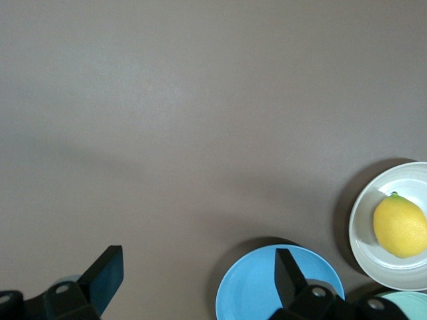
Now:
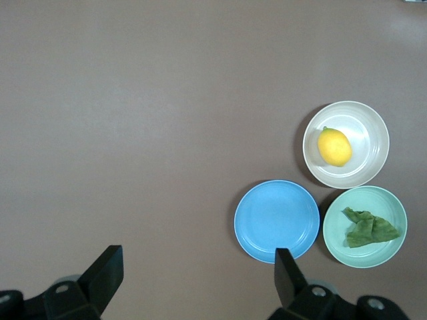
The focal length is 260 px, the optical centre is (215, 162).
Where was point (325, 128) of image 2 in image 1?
[394, 194]
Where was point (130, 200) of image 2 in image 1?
[78, 208]
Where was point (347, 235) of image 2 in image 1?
out of view
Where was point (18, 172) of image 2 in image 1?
out of view
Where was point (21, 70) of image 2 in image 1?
out of view
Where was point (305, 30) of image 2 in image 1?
[412, 41]
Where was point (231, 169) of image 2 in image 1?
[237, 209]
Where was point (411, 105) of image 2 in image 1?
out of view
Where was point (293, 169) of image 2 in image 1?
[325, 235]
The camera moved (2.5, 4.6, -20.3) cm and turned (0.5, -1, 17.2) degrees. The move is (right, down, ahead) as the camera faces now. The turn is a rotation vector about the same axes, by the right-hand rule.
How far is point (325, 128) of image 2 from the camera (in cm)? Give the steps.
Same point in image 1: (394, 194)
Lens distortion: small
Without the rotation = (394, 194) rotated by (-0.5, 1, -17.2) degrees = (403, 141)
Parallax in x = 403 - 325 = 78 px
Pixels from centre = 403 - 215 = 188 px
Depth = (focal length × move right - pixels from centre × move ahead) / parallax = (260 × 2.5 - 188 × (-20.3)) / 78 = (650 - (-3816.4)) / 78 = 4466.4 / 78 = 57.3 cm
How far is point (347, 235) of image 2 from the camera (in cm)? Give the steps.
Same point in image 1: out of view, so can't triangulate
Depth by eye ≈ 61.0 cm
